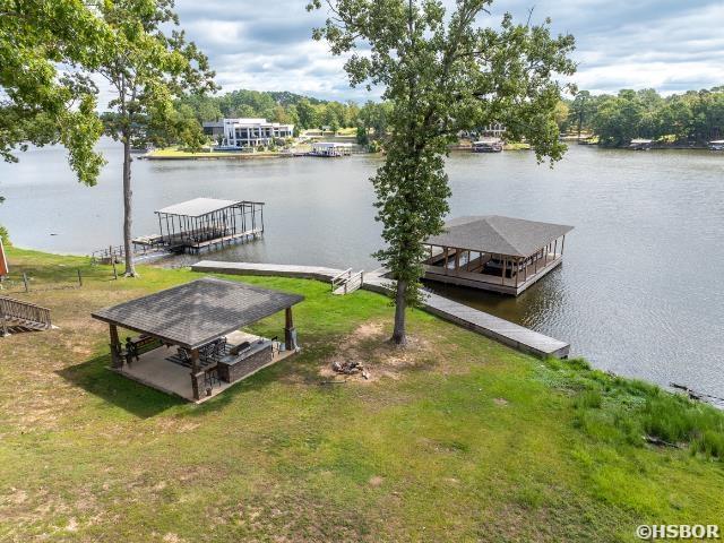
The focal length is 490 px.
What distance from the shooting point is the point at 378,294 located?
2459 centimetres

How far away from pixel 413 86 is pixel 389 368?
9364 millimetres

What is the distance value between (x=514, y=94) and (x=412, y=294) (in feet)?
24.6

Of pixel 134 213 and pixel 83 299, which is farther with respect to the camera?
pixel 134 213

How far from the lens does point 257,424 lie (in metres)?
12.5

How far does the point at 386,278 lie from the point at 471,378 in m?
12.3

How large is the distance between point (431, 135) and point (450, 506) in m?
11.2

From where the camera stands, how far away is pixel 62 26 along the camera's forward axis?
393 inches

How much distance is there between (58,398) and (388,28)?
14885 millimetres

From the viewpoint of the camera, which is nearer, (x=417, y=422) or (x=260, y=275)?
(x=417, y=422)

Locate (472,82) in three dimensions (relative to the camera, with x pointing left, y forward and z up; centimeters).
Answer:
(-362, 1593, 621)

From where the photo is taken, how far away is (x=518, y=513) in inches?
380

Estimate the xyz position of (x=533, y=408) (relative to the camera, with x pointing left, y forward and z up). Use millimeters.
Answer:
(-4922, 13953, -3948)

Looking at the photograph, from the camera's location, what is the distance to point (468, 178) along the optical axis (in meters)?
73.6

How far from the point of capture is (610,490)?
33.7 ft

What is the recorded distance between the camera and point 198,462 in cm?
1063

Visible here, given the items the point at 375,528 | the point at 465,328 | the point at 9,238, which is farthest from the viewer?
the point at 9,238

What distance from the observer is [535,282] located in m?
29.5

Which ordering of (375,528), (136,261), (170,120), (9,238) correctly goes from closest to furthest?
(375,528) → (170,120) → (136,261) → (9,238)

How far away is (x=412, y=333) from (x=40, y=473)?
1314cm

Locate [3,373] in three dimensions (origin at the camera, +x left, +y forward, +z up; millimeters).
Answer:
(10255, 13914, -2932)

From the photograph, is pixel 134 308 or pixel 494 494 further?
pixel 134 308

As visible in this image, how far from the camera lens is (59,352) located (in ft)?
52.3
